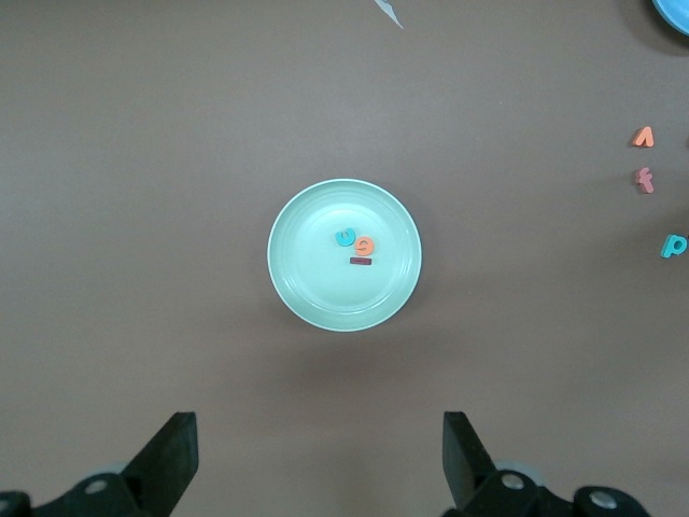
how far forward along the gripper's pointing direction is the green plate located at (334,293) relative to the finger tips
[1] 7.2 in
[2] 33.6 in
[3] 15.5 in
[3]
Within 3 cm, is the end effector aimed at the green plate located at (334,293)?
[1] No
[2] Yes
[2]
